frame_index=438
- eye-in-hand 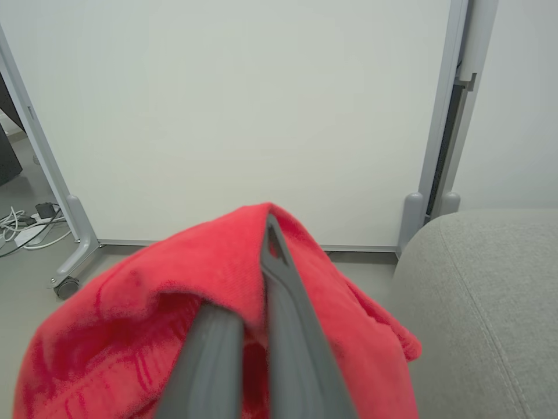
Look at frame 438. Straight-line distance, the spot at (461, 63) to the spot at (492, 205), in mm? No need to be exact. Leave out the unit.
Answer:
343
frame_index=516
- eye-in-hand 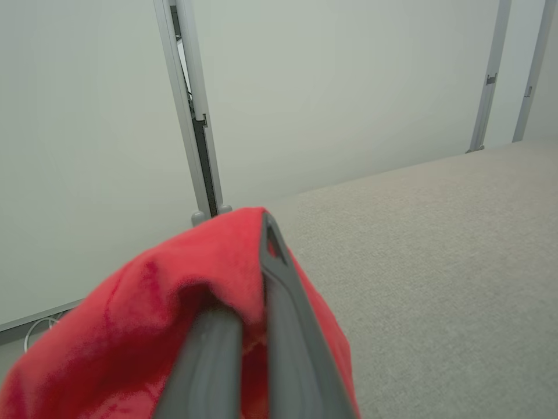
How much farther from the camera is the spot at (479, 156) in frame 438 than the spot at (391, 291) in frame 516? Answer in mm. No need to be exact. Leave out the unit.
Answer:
323
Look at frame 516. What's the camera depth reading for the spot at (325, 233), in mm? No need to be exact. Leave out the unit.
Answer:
421
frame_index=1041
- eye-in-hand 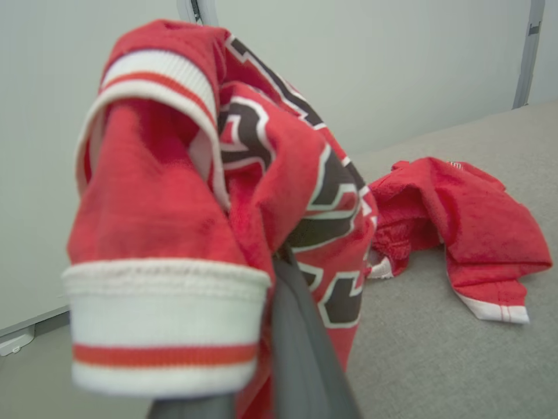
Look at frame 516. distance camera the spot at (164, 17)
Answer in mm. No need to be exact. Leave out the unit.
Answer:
577
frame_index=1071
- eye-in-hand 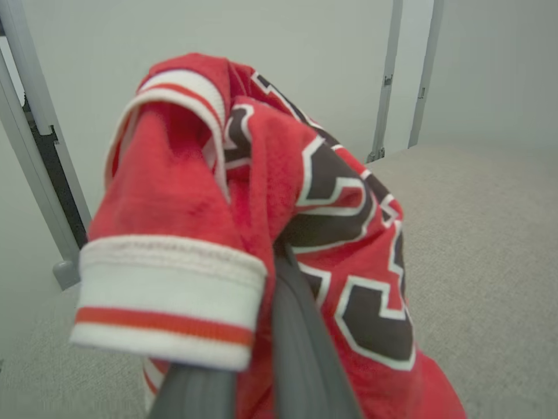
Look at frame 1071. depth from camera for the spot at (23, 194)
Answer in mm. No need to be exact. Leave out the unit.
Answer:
453
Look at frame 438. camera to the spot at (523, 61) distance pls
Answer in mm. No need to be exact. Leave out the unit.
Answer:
536
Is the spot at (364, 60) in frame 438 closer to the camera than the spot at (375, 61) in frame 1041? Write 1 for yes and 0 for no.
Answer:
1
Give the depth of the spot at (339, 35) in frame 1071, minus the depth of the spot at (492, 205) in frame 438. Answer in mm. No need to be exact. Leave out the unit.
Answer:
112
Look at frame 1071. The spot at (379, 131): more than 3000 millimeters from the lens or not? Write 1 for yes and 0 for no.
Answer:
0
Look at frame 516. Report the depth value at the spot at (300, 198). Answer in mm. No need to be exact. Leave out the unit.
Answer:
561
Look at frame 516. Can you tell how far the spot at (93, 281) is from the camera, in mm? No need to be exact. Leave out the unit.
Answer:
727
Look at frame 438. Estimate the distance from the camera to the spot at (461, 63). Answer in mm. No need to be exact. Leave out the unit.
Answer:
558
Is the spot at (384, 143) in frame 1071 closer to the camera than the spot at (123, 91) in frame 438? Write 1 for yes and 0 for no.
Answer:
0
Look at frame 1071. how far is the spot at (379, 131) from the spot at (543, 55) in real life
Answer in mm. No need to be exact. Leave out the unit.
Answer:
516
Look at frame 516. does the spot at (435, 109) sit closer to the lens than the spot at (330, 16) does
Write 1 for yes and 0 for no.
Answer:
0
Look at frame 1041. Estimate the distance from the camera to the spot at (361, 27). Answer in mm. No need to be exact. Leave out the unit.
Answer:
732
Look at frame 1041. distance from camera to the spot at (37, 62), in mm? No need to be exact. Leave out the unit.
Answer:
508
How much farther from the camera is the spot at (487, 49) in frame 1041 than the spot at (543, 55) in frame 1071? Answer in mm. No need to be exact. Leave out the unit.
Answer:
194
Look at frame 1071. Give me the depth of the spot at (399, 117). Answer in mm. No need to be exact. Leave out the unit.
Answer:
1114
